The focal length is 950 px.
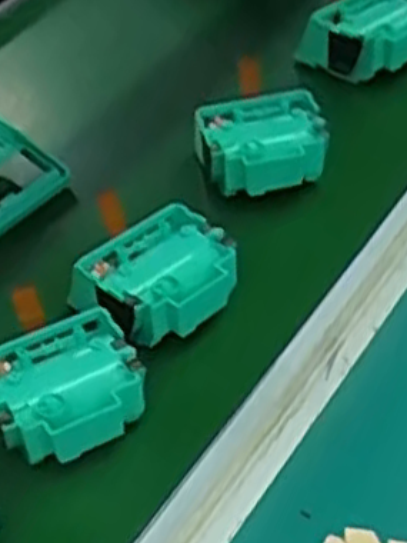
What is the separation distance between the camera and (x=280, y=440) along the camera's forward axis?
45.6 centimetres

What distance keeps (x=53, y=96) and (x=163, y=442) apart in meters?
0.435

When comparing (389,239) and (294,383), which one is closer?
(294,383)

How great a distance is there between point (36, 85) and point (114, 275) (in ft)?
1.268

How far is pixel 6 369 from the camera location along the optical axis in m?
0.466

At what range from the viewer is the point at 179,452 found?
49.8 centimetres

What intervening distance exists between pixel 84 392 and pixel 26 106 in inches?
18.09

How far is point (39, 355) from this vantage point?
1.523 ft

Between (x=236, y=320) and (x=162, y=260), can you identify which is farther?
(x=236, y=320)

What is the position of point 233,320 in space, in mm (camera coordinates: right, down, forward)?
(19, 31, 598)

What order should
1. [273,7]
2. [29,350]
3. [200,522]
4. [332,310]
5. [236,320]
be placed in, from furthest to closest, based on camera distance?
1. [273,7]
2. [236,320]
3. [332,310]
4. [29,350]
5. [200,522]

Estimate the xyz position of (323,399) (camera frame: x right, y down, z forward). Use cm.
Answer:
(6.0, 6.4, 47.4)

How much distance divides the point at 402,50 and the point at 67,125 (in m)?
0.295

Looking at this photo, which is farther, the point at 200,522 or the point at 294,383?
the point at 294,383

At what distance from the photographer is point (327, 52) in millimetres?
686

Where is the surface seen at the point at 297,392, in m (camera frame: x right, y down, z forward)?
(0.048, 0.062, 0.486)

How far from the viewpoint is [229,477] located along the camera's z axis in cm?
44.2

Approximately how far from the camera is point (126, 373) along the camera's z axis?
0.449 metres

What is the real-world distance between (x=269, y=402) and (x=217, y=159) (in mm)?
173

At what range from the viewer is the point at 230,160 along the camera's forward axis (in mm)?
580

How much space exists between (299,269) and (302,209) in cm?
3.9

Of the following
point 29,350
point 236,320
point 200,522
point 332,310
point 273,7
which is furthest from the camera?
point 273,7

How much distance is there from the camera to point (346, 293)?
1.736 ft
